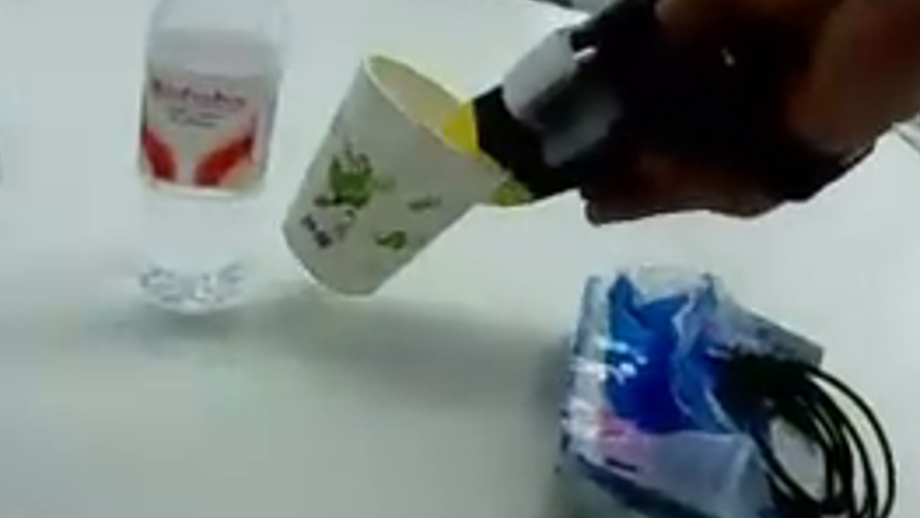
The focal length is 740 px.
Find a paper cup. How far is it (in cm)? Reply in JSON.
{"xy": [386, 187], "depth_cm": 28.0}
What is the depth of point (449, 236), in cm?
42.1
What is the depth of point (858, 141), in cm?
18.5
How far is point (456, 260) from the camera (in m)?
0.401
